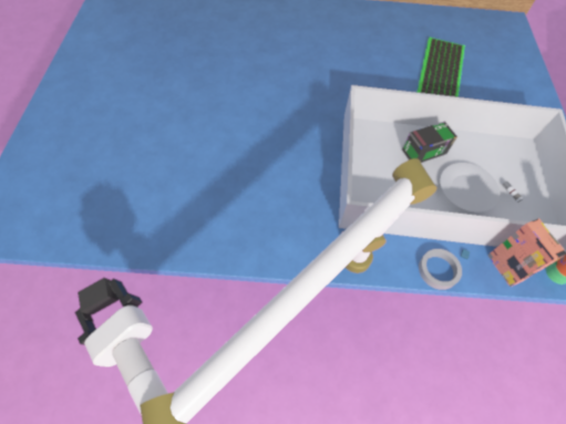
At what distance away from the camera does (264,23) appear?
1.430 metres

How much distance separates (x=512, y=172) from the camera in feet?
3.690

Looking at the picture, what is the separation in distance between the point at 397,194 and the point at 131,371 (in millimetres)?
499

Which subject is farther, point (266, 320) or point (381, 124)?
point (381, 124)

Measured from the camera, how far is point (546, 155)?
1.124m

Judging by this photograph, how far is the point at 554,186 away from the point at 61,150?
1.383 metres

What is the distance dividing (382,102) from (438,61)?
14.69 inches

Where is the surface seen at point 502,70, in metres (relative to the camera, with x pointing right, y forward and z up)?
(0.766, 1.353, 0.494)

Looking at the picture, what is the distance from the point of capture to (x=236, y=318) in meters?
1.661

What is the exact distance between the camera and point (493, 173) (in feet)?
3.675

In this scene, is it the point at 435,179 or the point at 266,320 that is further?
the point at 435,179

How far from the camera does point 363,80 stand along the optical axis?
130.0 centimetres

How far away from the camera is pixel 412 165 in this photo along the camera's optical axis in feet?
2.244

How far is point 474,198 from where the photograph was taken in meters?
1.068

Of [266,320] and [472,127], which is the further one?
[472,127]

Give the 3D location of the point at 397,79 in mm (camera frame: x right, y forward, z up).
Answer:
(385, 1309, 447)

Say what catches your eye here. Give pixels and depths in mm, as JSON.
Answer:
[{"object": "keyboard", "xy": [441, 69], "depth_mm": 1317}, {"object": "box", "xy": [526, 252], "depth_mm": 865}]

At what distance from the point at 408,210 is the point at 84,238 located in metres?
0.791
